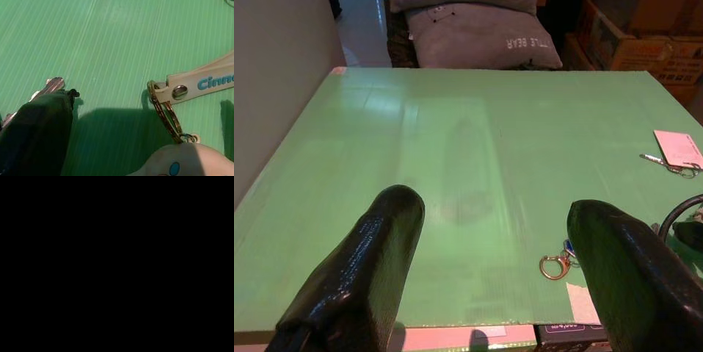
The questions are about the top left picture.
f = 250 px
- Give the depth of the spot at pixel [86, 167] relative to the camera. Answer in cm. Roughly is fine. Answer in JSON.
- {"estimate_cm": 10}
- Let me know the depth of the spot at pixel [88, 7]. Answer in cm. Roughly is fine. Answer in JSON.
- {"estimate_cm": 13}
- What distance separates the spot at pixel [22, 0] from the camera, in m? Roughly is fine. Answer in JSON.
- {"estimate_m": 0.13}
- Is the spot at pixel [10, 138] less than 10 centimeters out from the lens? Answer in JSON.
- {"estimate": true}
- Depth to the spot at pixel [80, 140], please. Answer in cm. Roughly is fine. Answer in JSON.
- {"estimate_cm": 11}
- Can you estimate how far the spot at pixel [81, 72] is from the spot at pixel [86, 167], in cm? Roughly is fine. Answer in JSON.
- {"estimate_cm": 4}
